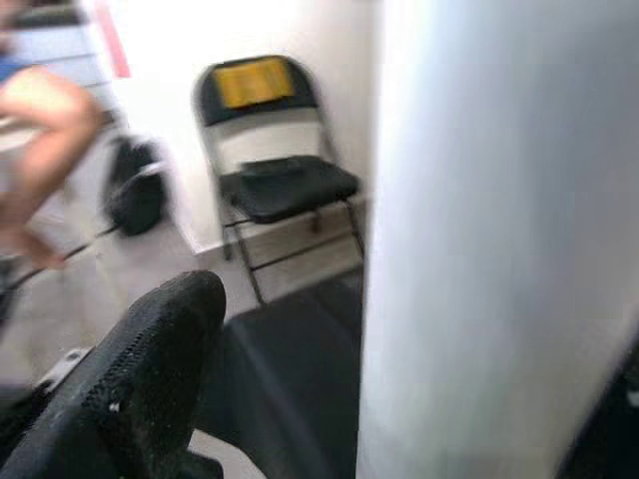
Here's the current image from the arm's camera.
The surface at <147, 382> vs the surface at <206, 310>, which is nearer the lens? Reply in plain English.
The surface at <147, 382>, by the look of it.
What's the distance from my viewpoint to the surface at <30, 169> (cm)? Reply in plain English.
Roughly 89.2 cm from the viewpoint.
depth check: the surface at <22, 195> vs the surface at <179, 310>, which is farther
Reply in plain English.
The surface at <22, 195> sits farther back.
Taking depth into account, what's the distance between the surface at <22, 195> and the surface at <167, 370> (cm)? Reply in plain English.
Roughly 105.9 cm.
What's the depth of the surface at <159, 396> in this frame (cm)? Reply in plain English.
Somewhere near 6.7 cm.
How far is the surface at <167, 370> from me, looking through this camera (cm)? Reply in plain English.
It's about 6.9 cm away.
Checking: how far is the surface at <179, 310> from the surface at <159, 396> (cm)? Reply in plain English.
The distance is about 1.6 cm.
